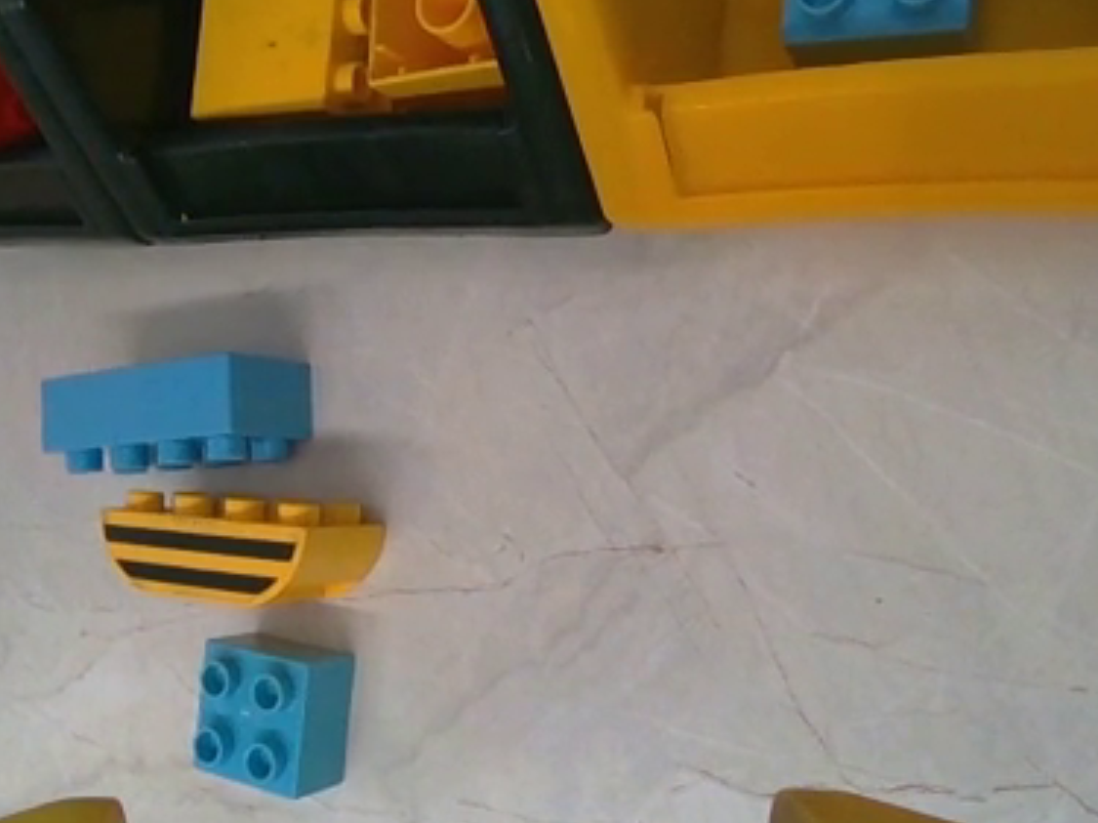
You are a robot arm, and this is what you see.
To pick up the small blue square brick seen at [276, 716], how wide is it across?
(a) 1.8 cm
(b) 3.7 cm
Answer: b
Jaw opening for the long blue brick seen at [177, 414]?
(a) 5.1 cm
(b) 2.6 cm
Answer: b
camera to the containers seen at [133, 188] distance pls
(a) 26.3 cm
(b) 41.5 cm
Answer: a
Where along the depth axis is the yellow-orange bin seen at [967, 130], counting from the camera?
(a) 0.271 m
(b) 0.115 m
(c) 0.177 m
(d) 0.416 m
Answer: c
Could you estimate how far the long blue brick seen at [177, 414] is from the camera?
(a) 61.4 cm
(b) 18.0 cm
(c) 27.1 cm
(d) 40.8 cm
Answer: c
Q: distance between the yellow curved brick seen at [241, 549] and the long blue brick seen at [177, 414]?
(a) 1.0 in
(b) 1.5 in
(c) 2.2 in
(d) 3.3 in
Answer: b
